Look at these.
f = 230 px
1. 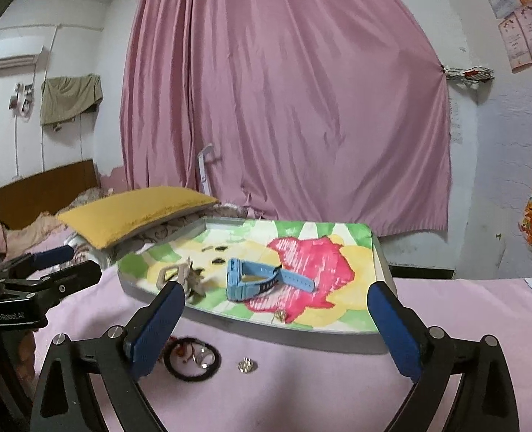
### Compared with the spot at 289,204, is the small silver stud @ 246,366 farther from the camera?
Nope

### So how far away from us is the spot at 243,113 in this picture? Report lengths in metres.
1.33

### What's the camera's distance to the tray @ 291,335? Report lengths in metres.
0.19

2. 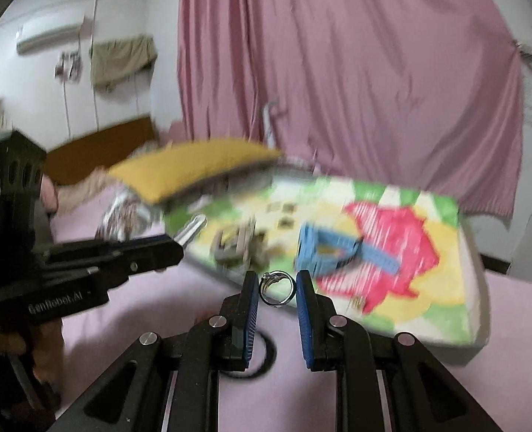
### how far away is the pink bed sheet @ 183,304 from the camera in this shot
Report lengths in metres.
0.20

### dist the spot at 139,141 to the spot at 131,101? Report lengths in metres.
0.50

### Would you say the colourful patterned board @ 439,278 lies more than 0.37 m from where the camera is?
Nope

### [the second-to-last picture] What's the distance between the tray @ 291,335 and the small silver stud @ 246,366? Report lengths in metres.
0.05

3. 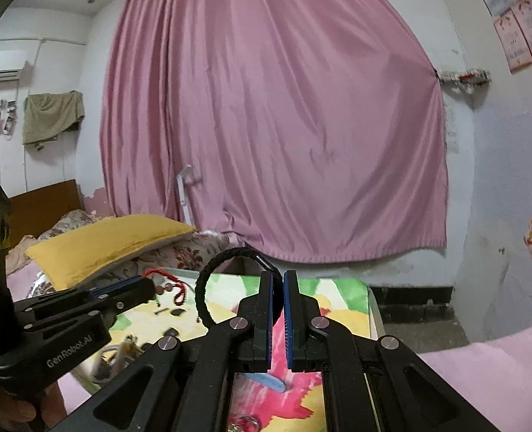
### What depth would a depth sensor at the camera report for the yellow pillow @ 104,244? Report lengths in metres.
0.56

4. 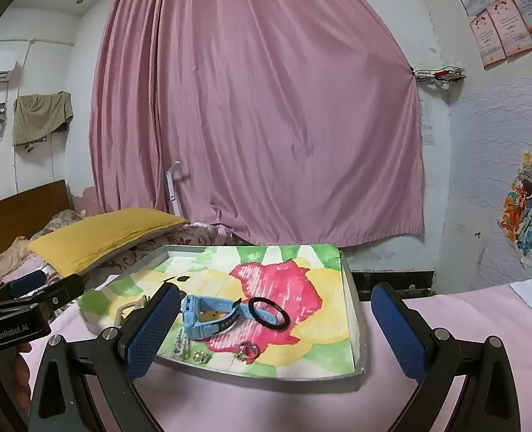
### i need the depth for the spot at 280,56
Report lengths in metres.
1.09

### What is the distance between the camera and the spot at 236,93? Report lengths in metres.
1.22

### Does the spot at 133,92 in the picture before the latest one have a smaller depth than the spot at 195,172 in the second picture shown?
Nope

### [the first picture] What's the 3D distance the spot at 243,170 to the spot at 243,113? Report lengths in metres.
0.37

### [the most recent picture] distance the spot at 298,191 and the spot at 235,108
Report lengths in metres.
0.63

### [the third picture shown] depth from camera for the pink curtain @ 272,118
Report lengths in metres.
1.18

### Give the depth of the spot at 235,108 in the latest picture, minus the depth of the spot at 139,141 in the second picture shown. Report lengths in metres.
-0.94

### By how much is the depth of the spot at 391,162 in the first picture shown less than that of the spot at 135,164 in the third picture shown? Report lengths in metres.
0.42

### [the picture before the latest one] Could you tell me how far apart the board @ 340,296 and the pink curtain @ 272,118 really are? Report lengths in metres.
1.11

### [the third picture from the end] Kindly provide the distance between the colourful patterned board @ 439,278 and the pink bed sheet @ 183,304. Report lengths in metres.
0.27

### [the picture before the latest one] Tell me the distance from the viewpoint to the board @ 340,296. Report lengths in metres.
0.28

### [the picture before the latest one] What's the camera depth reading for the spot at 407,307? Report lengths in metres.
1.20

